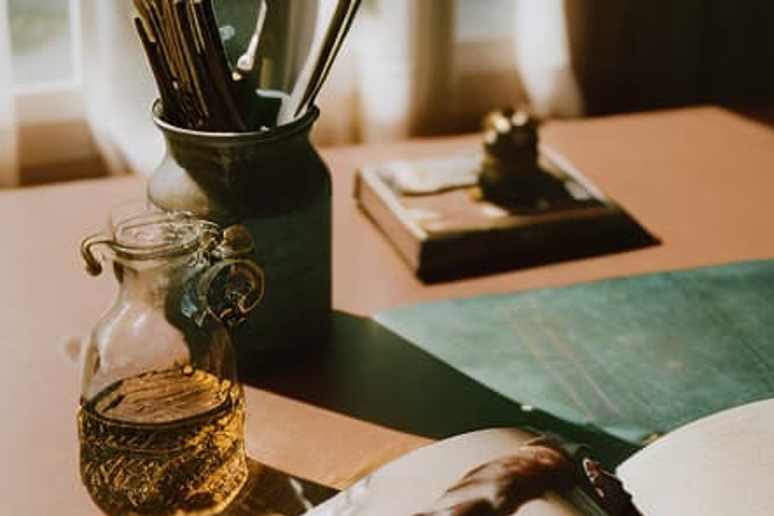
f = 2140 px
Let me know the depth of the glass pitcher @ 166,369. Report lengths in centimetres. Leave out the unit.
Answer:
94.7
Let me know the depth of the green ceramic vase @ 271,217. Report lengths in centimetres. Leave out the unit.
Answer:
99.5
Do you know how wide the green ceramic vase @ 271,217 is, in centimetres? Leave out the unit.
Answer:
8.0
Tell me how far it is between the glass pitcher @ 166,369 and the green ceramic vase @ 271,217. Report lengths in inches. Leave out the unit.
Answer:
3.8
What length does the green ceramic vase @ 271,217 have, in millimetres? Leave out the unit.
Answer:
135
